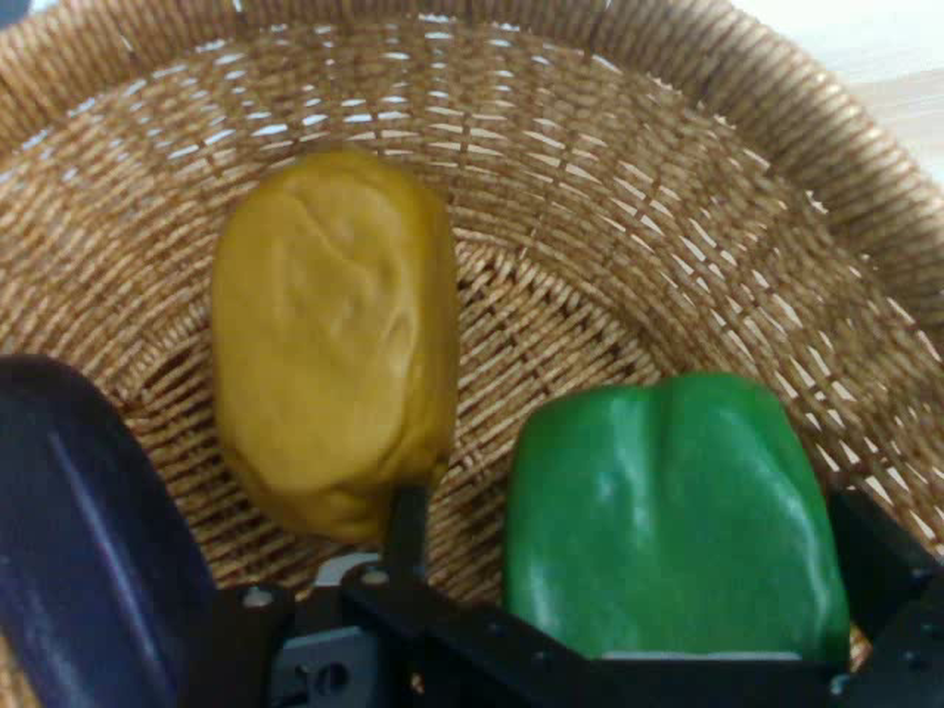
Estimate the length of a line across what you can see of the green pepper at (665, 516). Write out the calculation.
True size ≈ 5.8 cm
Edges: (506, 503), (832, 531)
Apparent size = sqrt((832 - 506)^2 + (531 - 503)^2) = 327 px
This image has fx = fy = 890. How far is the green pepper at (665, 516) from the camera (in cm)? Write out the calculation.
Depth = focal length * true size / apparent size = 890 * 5.8 / 327 = 15.8 cm
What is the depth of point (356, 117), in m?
0.226
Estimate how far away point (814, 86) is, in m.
0.167
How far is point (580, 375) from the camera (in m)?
0.232
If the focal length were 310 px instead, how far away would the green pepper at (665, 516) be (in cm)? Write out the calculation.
Depth = focal length * true size / apparent size = 310 * 5.8 / 327 = 5.5 cm
